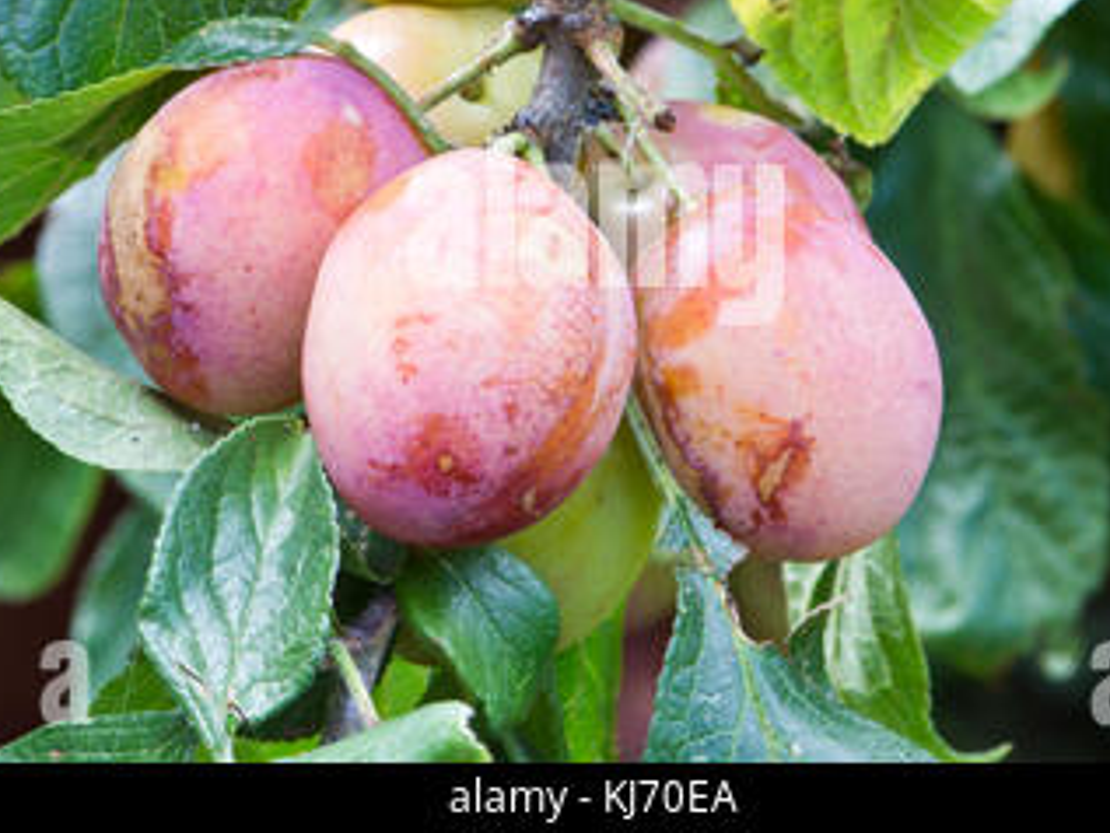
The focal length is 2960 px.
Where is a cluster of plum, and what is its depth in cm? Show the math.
Pixel: (519, 292)
Endpoints: (148, 124), (926, 467)
Size in the image = √((926 − 148)² + (467 − 124)²) = 850 px
Actual size ≈ 11.1 cm
Depth = focal length × actual size / size in the image = 2960 × 11.1 / 850 = 38.7 cm
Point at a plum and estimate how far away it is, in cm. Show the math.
Pixel: (467, 351)
Endpoints: (432, 544), (502, 155)
Size in the image = √((502 − 432)² + (544 − 155)²) = 395 px
Actual size ≈ 5.0 cm
Depth = focal length × actual size / size in the image = 2960 × 5.0 / 395 = 37.5 cm
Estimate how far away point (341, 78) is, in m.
0.40
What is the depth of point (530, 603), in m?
0.40
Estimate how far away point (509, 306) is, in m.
0.37
